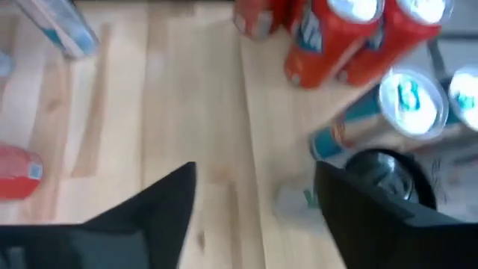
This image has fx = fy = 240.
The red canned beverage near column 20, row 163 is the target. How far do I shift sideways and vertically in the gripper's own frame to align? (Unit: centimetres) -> Left: 24.7 cm / down: 6.7 cm.
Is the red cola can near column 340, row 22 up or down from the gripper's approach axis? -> Up.
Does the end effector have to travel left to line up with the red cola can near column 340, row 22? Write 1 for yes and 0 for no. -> 0
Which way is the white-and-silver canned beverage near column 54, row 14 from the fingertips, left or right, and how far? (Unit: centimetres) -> Left: 22.1 cm.
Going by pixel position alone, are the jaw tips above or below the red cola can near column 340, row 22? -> Below.
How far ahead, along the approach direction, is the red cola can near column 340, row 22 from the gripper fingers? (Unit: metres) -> 0.135 m.
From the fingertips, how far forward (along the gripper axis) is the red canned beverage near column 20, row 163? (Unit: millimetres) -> 136 mm.
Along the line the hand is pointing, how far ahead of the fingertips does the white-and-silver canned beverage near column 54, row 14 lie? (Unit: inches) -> 8.2 in.
